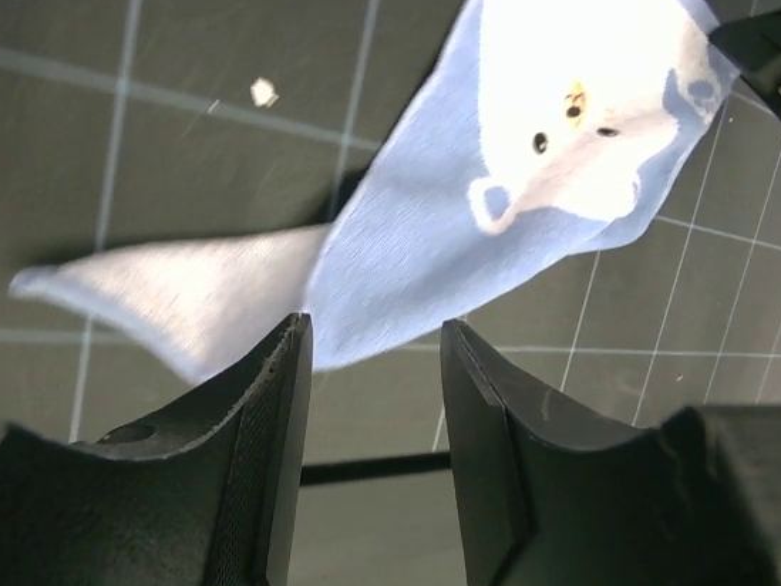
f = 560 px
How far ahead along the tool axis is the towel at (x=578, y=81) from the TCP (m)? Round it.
0.23 metres

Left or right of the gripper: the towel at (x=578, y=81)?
right

